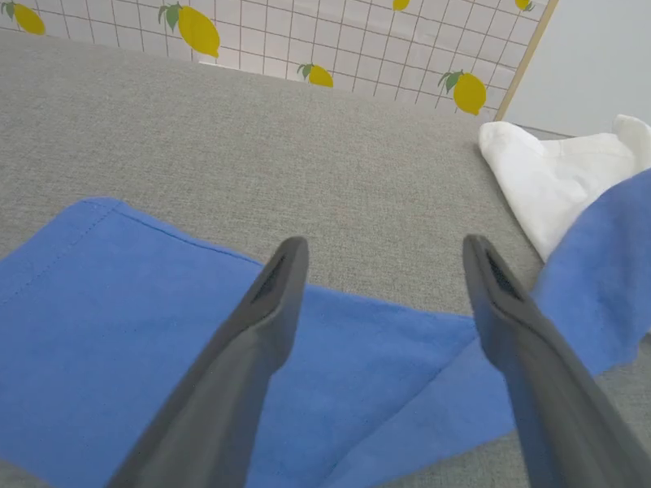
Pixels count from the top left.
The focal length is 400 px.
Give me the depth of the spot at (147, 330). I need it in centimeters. 17.2 centimeters from the camera.
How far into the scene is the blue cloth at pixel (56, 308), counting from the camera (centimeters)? Maybe 17.2 centimeters.
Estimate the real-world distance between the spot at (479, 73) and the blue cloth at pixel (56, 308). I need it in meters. 0.895 meters
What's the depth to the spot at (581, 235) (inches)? Estimated at 8.3 inches.
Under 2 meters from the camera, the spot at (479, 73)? yep
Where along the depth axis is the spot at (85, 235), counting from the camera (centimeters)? The depth is 19.7 centimeters.
